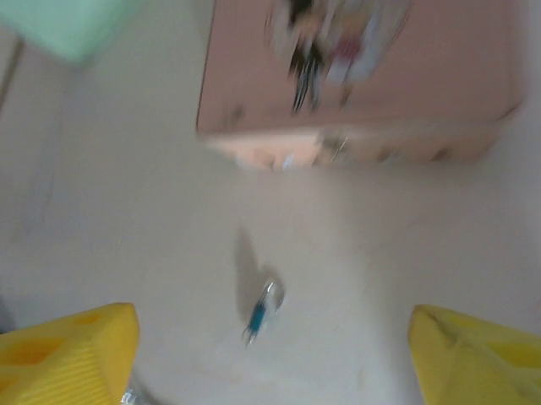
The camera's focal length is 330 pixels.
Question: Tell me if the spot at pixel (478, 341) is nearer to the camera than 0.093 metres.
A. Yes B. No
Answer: A

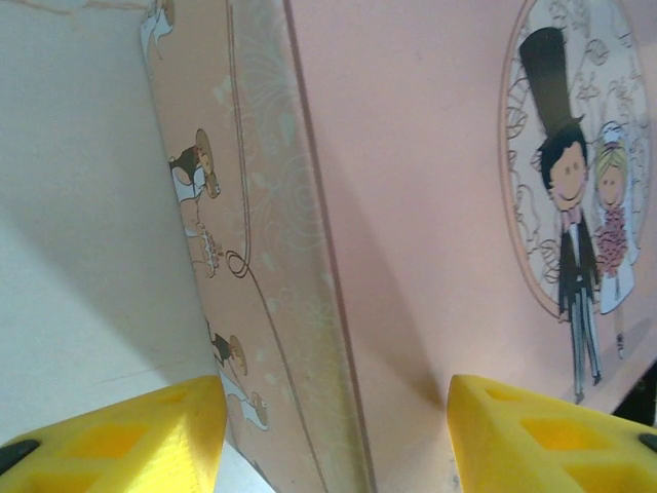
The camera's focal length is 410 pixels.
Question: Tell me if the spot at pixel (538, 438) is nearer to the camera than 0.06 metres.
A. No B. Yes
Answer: A

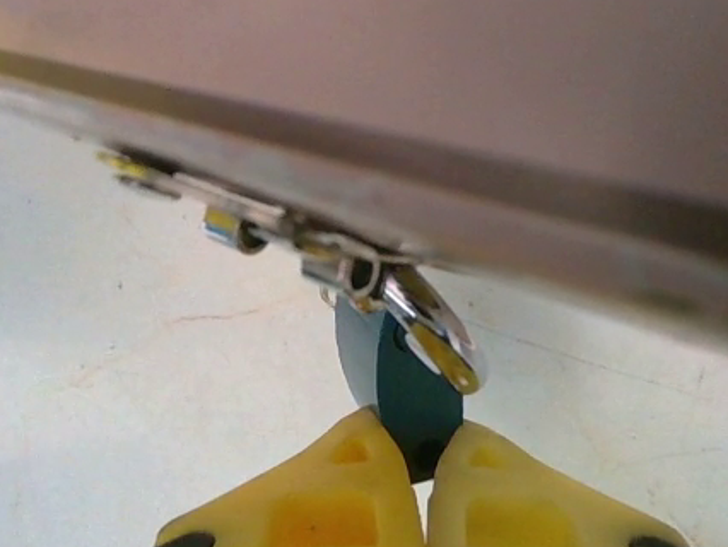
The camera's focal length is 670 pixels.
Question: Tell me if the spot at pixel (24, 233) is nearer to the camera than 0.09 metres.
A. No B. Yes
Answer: A

